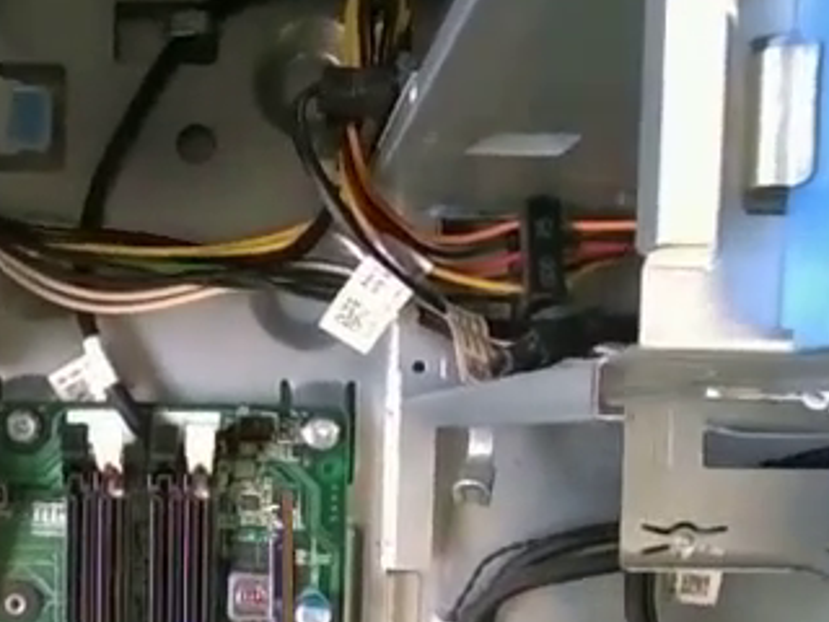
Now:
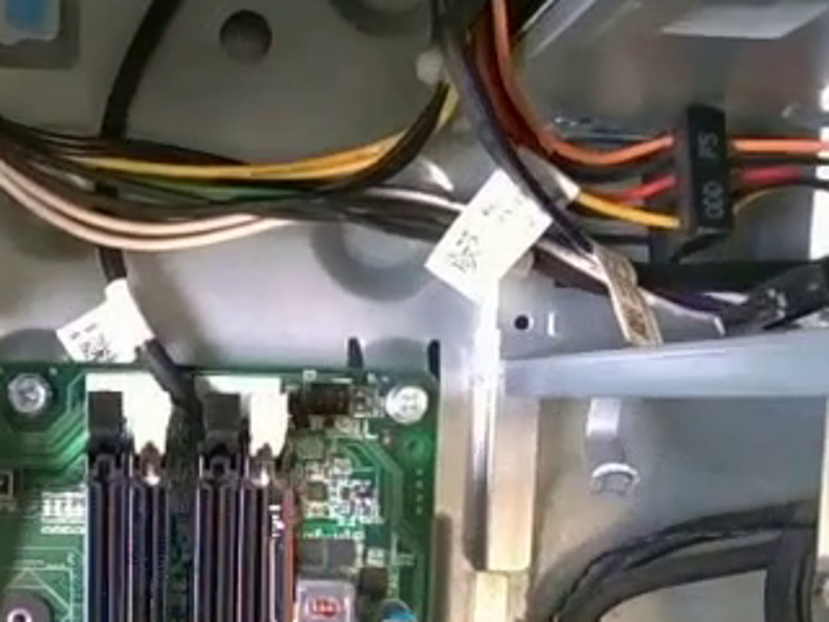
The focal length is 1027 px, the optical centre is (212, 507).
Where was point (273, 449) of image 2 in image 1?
[206, 469]
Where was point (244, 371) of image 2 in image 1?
[193, 407]
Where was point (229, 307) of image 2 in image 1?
[183, 356]
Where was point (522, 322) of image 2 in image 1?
[418, 366]
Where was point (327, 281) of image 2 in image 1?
[263, 334]
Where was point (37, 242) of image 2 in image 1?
[32, 307]
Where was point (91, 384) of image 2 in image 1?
[71, 418]
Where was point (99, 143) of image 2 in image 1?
[77, 232]
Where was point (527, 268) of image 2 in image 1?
[414, 324]
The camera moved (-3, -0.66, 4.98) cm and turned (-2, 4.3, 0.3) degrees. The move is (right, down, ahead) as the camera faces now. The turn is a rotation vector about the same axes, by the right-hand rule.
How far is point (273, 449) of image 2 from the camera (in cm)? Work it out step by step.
Same point in image 1: (206, 469)
Lens distortion: small
Corrected for the turn = (206, 469) rotated by (2, -4.3, -0.3) degrees = (128, 433)
Disparity in x = 128 − 273 = -145 px
Pixels from centre = 128 − 212 = -84 px
Depth = (focal length × move right − pixels from centre × move ahead) / disparity = (1027 × (-3) − (-84) × 4.98) / (-145) = (-3081 − (-418.32)) / (-145) = -2662.68 / (-145) = 18.4 cm
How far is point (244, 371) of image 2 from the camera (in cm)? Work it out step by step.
Same point in image 1: (193, 407)
Lens distortion: small
Corrected for the turn = (193, 407) rotated by (2, -4.3, -0.3) degrees = (115, 370)
Disparity in x = 115 − 244 = -129 px
Pixels from centre = 115 − 212 = -97 px
Depth = (focal length × move right − pixels from centre × move ahead) / disparity = (1027 × (-3) − (-97) × 4.98) / (-129) = (-3081 − (-483.06)) / (-129) = -2597.94 / (-129) = 20.1 cm
